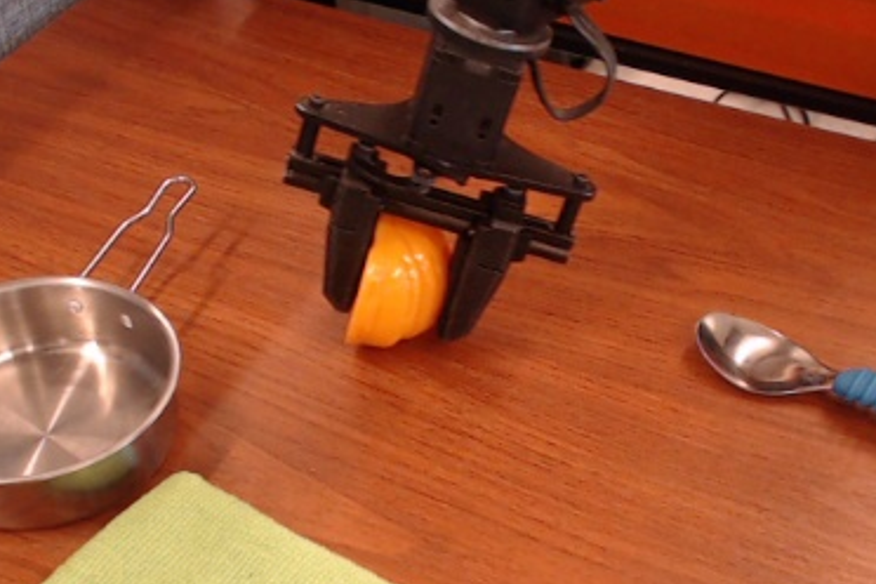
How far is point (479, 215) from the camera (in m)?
0.483
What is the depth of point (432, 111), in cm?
45.5
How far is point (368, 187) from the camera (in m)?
0.468
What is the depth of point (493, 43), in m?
0.432
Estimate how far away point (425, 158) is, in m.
0.464
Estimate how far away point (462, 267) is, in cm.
50.6
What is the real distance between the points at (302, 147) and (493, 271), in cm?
7.6
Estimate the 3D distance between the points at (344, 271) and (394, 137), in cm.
5.0
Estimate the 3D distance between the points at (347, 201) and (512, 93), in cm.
6.5
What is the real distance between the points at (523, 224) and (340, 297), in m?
0.069
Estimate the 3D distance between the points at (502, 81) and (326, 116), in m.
0.059
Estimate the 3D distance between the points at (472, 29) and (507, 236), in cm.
7.2
